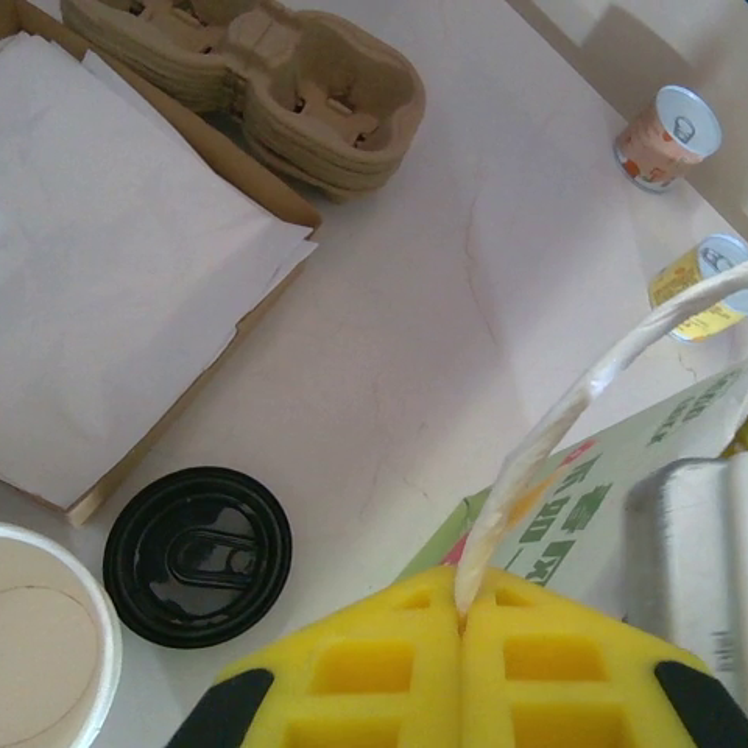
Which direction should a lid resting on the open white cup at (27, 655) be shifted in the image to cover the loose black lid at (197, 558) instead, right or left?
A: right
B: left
A
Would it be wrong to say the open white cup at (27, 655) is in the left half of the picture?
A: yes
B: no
B
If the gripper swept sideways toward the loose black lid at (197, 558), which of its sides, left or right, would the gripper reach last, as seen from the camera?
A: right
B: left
B
